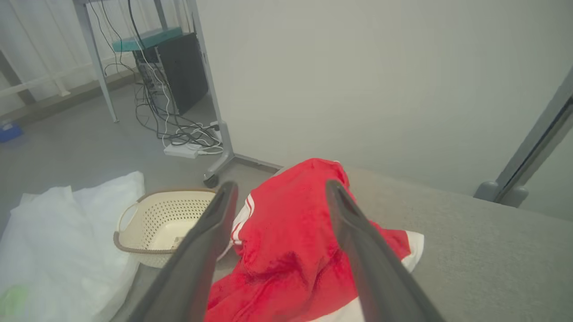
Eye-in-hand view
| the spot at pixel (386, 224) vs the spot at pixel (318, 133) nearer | the spot at pixel (386, 224) |
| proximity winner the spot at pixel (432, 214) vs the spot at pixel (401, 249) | the spot at pixel (401, 249) |
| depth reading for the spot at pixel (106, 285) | 60.2 centimetres |
